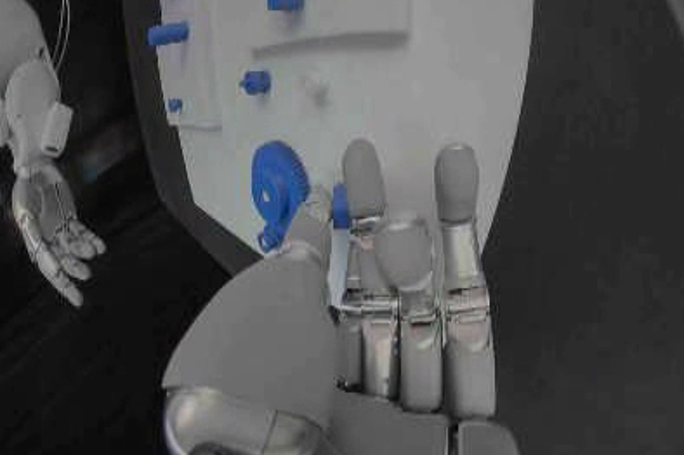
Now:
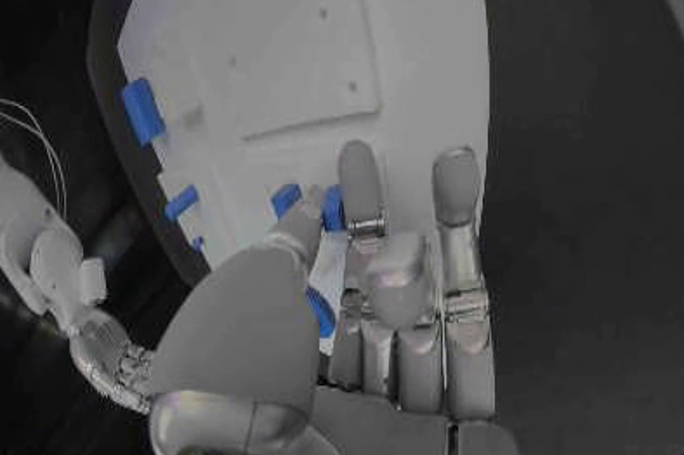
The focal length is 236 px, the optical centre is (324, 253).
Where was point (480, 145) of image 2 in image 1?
out of view
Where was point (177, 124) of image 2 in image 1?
out of view
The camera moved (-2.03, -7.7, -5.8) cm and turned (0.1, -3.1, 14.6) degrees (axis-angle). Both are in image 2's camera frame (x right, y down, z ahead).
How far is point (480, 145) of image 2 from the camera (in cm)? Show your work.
In image 1: out of view, so can't triangulate
Depth ≈ 9.0 cm
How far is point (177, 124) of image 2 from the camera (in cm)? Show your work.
In image 1: out of view, so can't triangulate
Depth ≈ 20.7 cm
